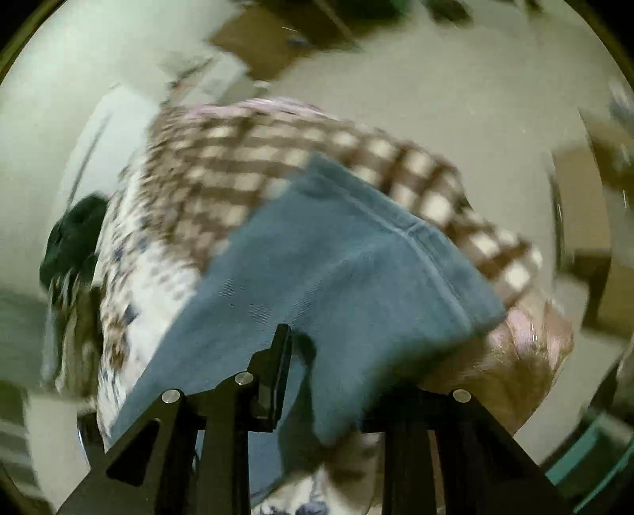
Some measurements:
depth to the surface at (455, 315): 10.5 centimeters
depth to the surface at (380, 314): 12.1 centimeters
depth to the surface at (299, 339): 13.6 centimeters
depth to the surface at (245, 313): 15.6 centimeters
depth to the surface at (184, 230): 26.7 centimeters
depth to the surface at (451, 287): 11.0 centimeters
